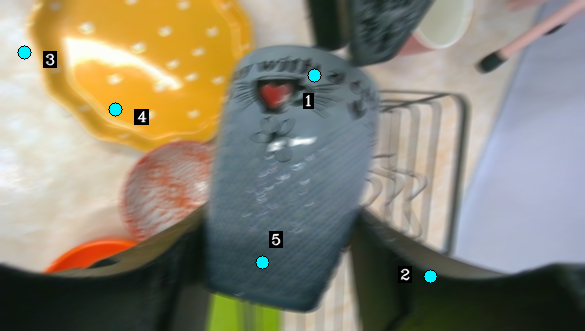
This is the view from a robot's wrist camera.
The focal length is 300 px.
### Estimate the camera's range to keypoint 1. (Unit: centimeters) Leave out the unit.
10.0

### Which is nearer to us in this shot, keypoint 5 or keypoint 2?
keypoint 2

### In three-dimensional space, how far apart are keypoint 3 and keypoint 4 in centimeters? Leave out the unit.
8.6

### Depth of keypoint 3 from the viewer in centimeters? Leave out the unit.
26.6

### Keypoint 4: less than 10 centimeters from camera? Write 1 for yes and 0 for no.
0

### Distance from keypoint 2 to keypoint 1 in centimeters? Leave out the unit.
6.9

